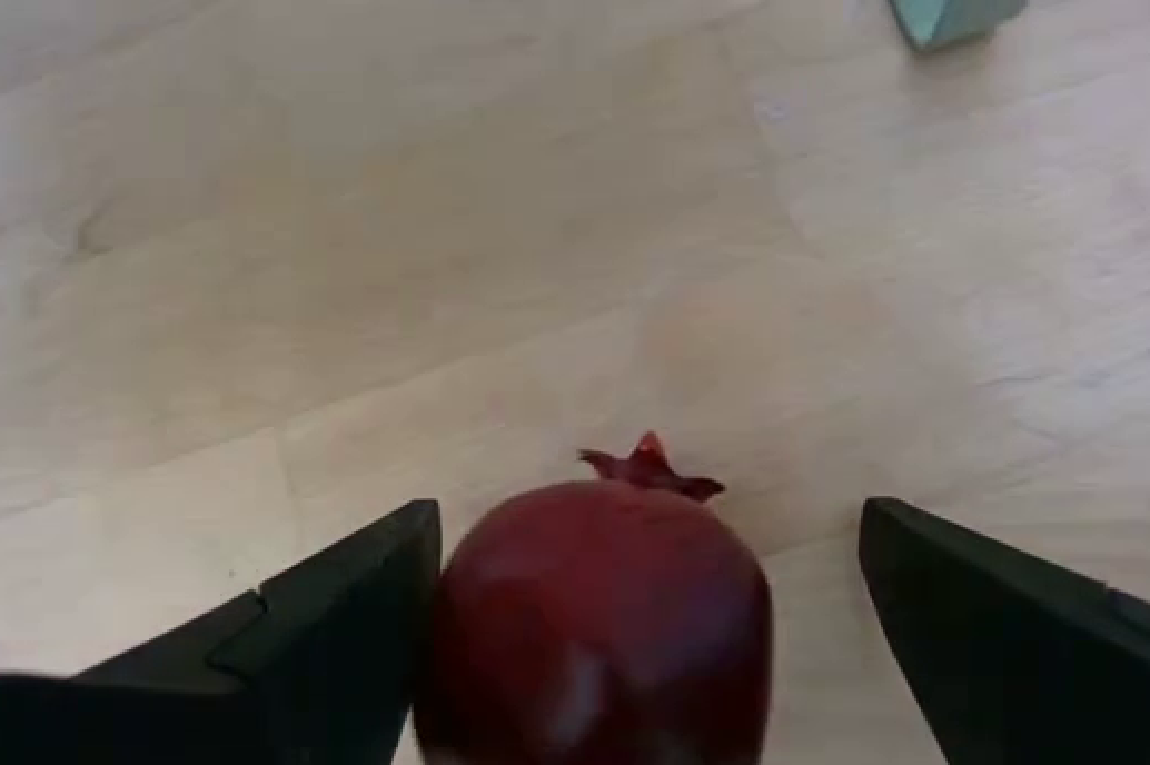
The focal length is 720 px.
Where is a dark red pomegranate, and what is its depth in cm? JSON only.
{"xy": [592, 701], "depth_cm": 8.1}
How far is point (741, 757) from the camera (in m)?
0.09
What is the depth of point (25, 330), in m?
0.16
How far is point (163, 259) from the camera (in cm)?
15.5
